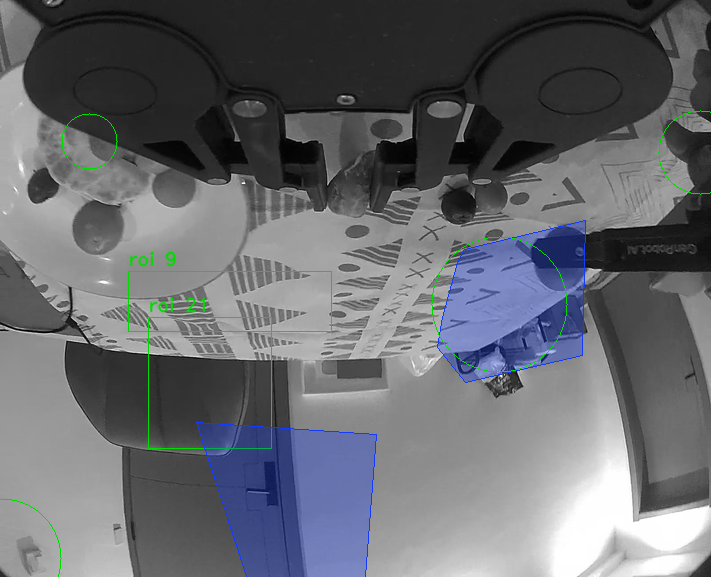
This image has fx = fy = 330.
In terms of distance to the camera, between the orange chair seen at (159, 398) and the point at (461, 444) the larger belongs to the point at (461, 444).
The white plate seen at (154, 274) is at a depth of 8.9 in.
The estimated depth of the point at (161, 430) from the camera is 25.4 in.
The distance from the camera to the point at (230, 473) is 53.2 in.
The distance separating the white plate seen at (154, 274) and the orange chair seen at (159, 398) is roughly 23.2 in.
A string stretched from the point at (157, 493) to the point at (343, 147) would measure 69.3 in.
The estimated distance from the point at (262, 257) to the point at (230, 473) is 59.6 in.
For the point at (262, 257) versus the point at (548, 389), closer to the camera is the point at (262, 257).
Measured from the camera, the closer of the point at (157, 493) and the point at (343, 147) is the point at (343, 147).
